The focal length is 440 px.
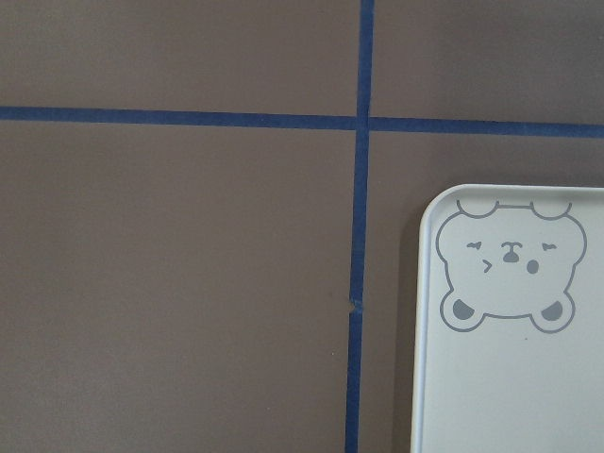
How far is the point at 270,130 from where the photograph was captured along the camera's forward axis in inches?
12.66

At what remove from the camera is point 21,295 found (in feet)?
1.072

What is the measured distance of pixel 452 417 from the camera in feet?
1.090

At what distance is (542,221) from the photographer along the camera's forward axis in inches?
12.83

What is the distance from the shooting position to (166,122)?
1.051 ft

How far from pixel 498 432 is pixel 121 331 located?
29.6 cm

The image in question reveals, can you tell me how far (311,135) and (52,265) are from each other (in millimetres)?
215

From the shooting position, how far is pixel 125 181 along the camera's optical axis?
32.3 cm

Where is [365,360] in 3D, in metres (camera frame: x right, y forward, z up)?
(0.048, 0.333, -0.100)

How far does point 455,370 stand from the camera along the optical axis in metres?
0.331

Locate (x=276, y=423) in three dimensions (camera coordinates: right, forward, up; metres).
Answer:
(-0.019, 0.335, -0.148)

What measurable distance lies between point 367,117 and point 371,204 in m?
0.064

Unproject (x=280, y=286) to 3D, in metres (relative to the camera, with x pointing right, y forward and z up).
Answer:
(-0.016, 0.329, -0.043)

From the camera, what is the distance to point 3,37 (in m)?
0.315

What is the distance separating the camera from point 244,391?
33.3 centimetres

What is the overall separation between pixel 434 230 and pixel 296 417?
0.176 m

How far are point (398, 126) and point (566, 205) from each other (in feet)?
0.453

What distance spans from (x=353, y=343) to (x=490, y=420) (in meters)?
0.119
